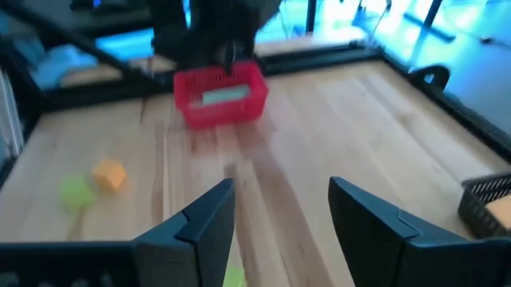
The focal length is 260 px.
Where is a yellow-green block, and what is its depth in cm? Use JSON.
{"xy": [75, 192], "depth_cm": 33.6}
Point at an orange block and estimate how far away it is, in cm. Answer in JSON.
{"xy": [108, 174], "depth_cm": 34.6}
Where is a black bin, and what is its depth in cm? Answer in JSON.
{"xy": [487, 188], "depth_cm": 31.1}
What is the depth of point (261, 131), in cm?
44.5
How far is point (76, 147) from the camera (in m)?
0.428
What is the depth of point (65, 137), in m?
0.444
